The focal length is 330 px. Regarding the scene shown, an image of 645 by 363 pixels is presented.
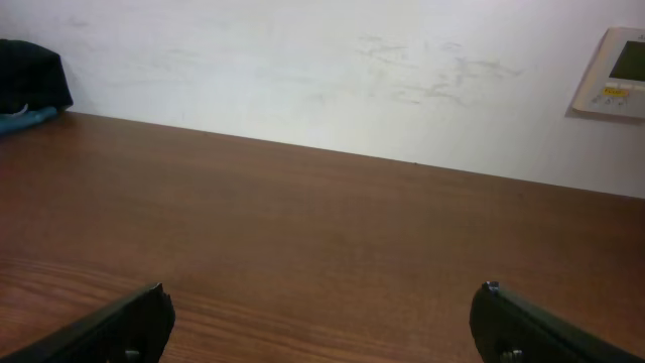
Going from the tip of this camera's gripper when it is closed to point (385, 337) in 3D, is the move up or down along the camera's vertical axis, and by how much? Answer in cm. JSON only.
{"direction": "down", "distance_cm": 10.3}

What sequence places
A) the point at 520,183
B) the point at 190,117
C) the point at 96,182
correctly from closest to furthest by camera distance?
the point at 96,182
the point at 520,183
the point at 190,117

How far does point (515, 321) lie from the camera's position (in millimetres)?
74

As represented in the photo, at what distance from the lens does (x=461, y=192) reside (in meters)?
0.53

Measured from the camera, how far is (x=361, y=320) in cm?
29.9

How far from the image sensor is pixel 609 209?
53.5cm

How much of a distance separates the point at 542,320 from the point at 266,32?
572 millimetres

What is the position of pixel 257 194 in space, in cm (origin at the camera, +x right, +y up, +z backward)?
(-8.9, -2.0, -46.9)

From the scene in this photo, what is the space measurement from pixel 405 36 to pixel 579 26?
9.93 inches

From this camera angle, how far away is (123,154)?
1.745 ft

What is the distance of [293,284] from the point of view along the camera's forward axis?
12.89 inches

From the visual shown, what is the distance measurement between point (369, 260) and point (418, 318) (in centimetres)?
8.3

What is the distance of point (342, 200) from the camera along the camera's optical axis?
18.81 inches

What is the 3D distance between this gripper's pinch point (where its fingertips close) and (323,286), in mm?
245

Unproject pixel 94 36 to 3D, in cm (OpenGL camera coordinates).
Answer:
(-41.1, 26.2, -59.0)

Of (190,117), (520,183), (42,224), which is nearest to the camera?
(42,224)

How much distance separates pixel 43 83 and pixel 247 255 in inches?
22.06

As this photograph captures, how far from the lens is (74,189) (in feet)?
1.42

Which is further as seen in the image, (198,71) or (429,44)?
(198,71)

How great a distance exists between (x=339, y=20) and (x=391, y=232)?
34.6cm

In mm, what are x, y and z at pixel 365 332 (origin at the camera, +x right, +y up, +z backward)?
(40, -134, -288)

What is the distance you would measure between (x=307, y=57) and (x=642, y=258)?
55.7 cm

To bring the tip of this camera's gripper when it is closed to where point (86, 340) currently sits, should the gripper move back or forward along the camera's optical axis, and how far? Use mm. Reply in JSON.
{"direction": "back", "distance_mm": 31}

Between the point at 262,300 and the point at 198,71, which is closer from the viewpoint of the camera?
the point at 262,300

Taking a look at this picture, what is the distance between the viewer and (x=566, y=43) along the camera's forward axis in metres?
0.49

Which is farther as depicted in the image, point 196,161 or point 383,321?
point 196,161

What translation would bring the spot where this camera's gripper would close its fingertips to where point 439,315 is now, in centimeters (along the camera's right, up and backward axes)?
(11.6, -9.5, -21.8)
